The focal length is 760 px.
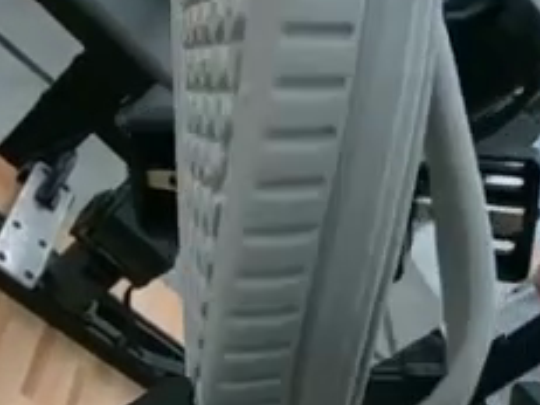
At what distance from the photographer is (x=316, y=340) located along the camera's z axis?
0.10m

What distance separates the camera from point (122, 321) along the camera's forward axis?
76.1 centimetres

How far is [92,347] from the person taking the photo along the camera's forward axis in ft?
2.39

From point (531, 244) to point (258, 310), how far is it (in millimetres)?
235

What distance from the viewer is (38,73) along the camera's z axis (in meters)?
2.73

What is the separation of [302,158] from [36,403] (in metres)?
0.61

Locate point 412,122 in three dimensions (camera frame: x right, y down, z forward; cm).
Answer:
(1.6, -0.9, 8.8)

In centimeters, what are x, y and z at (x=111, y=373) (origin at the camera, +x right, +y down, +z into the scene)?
(-15.6, 16.8, 73.4)

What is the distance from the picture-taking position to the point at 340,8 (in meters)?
0.08

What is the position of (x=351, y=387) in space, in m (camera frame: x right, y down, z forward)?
(0.011, 0.025, 0.098)

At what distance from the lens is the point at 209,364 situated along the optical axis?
0.10 metres

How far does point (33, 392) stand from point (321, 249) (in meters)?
0.61

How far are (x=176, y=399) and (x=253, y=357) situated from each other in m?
0.01

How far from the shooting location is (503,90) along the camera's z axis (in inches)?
13.99

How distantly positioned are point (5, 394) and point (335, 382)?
58.4 cm

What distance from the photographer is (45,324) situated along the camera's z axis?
0.71 metres

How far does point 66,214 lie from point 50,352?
7.06 inches

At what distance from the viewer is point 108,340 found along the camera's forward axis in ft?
2.41
